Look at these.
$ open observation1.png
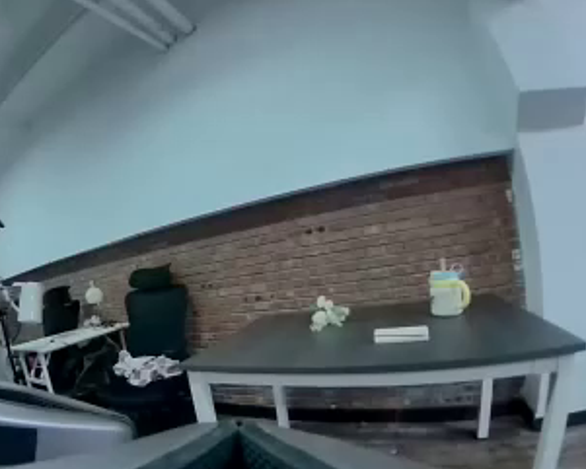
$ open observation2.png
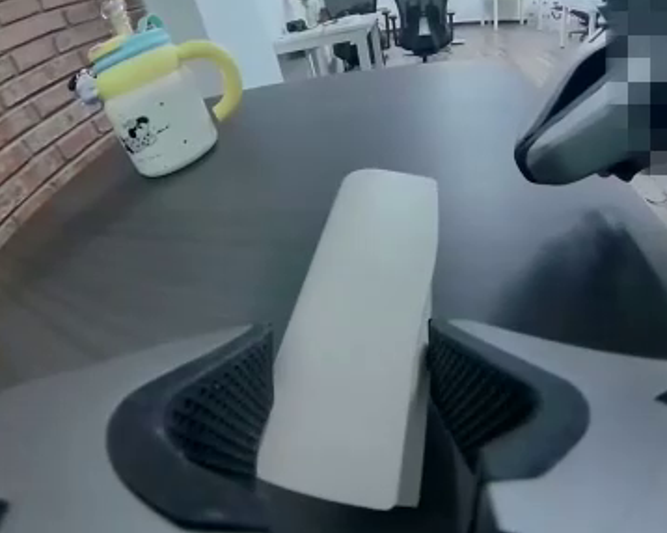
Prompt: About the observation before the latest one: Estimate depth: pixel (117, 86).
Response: 6.6 feet

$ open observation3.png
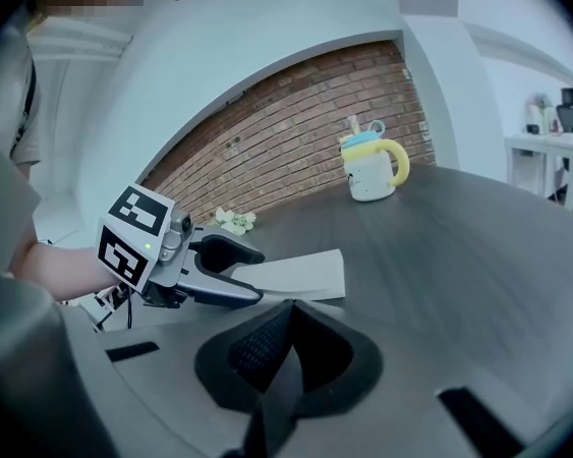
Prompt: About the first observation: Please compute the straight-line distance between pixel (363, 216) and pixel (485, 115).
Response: 2.7 feet

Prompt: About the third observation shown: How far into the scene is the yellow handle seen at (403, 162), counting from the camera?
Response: 0.8 feet

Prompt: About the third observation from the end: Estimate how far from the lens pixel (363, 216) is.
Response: 5.4 feet

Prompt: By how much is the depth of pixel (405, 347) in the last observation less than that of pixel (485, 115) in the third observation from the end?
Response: 4.2 feet

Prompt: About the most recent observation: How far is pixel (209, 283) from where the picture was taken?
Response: 0.5 feet

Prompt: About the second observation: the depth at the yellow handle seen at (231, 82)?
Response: 1.0 feet

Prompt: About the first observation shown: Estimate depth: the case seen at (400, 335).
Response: 2.8 feet

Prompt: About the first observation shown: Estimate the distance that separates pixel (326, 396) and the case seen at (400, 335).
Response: 3.4 feet

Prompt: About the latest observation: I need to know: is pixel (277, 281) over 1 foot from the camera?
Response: nope

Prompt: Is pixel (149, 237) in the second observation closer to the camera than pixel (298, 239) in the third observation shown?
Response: yep

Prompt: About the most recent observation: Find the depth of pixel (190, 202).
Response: 3.6 feet

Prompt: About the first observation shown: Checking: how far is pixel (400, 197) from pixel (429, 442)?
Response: 4.2 feet

